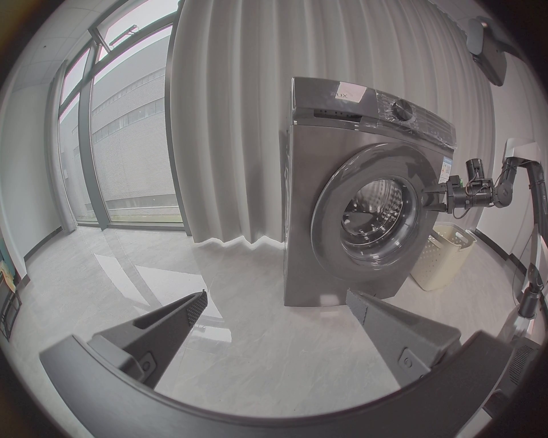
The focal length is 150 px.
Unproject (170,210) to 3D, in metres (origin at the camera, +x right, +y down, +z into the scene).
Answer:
(-1.008, -0.077, 1.275)

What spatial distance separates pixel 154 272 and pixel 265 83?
1344 millimetres

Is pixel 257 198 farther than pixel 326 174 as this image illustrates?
Yes

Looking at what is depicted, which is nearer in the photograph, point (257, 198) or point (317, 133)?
point (317, 133)

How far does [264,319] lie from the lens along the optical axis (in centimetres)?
58.1

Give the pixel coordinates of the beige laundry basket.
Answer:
(443,257)

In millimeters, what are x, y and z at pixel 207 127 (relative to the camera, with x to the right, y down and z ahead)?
(-379, -525, 722)

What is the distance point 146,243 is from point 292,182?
1.42m

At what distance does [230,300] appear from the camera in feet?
2.19

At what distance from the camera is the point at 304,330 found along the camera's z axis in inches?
20.81

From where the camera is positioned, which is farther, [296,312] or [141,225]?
[141,225]

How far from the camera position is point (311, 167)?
13.98 inches

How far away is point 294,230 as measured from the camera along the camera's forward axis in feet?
1.43

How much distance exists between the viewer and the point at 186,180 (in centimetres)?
87.2

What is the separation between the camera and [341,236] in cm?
45.5

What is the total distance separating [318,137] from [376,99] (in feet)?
0.63

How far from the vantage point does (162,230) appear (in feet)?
4.17

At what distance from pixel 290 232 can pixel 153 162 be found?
1.34 meters
